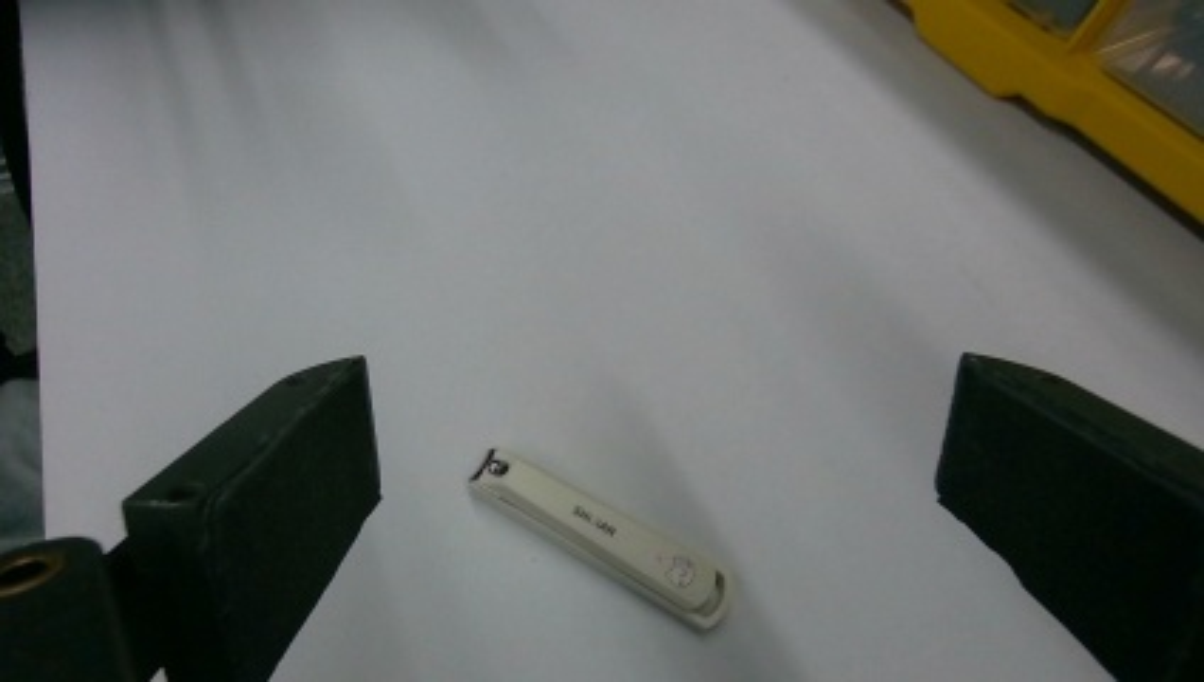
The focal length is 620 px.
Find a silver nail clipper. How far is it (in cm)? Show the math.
Pixel: (606, 544)
Edge pixels: (483, 461), (729, 609)
Size in pixels = sqrt((729 - 483)^2 + (609 - 461)^2) = 287 px
True size ≈ 7.2 cm
Distance from the camera = focal length * true size / size in pixels = 620 * 7.2 / 287 = 15.6 cm
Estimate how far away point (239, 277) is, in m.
0.202
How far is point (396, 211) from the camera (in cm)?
21.9
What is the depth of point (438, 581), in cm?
15.5
